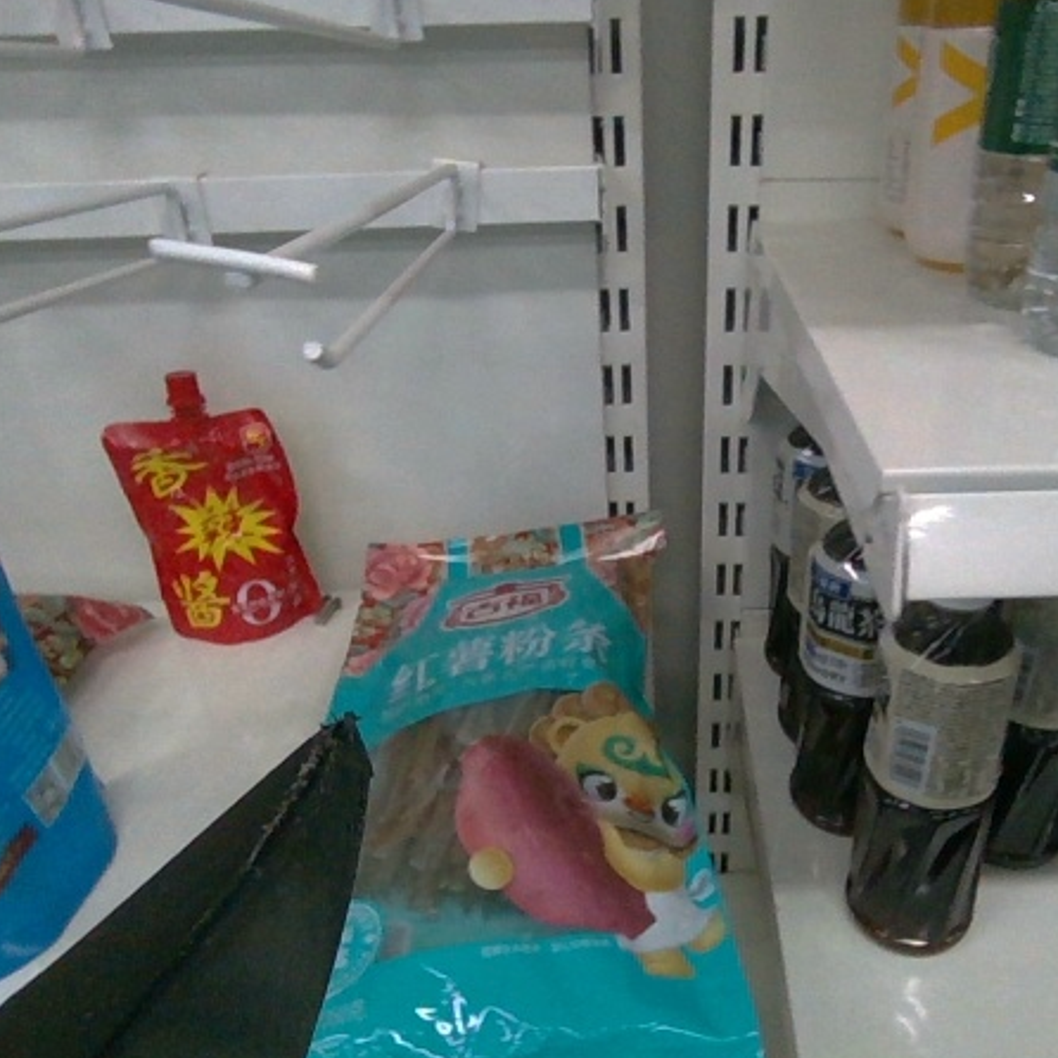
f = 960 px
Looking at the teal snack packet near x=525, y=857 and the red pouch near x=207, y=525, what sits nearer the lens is the teal snack packet.
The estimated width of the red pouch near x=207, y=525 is 9.3 centimeters.
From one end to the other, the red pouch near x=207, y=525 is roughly 17.7 centimeters.
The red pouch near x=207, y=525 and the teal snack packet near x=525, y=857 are 31.9 centimeters apart.
